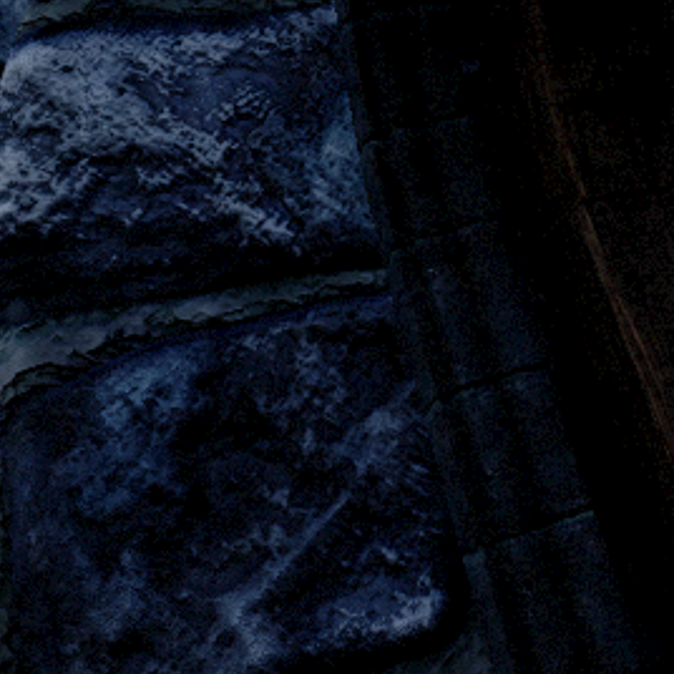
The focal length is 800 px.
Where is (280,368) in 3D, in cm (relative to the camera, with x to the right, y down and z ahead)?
(-8, 4, 142)

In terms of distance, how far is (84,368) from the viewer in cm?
141

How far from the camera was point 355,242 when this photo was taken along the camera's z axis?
1.51m

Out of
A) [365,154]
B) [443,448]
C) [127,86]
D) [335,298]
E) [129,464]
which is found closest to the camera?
[443,448]

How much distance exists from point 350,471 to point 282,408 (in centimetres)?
15

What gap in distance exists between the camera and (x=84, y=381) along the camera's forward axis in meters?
1.40

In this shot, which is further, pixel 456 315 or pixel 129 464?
pixel 129 464

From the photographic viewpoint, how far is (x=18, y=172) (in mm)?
1532

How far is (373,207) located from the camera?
1.16m

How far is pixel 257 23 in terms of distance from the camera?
1660mm

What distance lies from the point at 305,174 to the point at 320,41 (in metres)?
0.32

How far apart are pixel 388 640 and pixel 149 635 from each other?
0.34 m

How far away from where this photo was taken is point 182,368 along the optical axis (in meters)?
1.41

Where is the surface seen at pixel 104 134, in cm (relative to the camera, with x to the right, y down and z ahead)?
(-40, -38, 155)

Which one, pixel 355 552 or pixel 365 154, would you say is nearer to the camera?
pixel 365 154

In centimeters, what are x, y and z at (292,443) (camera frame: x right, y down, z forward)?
(-6, 16, 138)

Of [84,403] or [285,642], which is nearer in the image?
[285,642]

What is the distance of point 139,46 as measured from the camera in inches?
63.7

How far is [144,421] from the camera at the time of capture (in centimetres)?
138

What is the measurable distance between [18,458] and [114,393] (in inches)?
6.3

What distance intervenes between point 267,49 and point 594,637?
1254 mm

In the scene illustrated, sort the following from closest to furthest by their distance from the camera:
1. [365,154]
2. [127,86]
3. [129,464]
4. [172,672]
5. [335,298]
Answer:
[365,154]
[172,672]
[129,464]
[335,298]
[127,86]

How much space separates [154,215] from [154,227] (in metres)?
0.02
